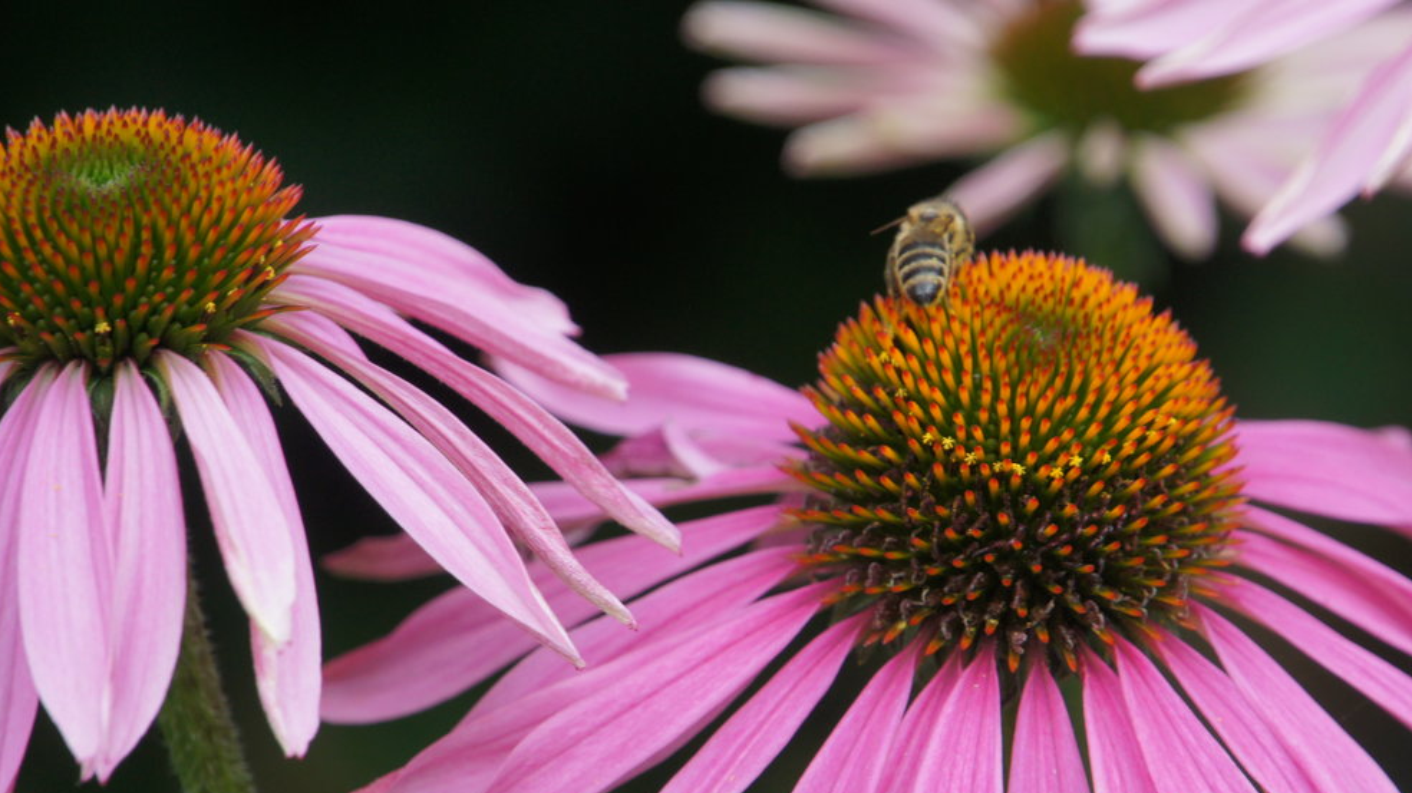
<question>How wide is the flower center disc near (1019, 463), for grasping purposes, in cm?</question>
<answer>The flower center disc near (1019, 463): about 3.7 centimetres.</answer>
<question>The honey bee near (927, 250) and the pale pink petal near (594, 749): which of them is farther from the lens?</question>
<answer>The honey bee is the farther one.</answer>
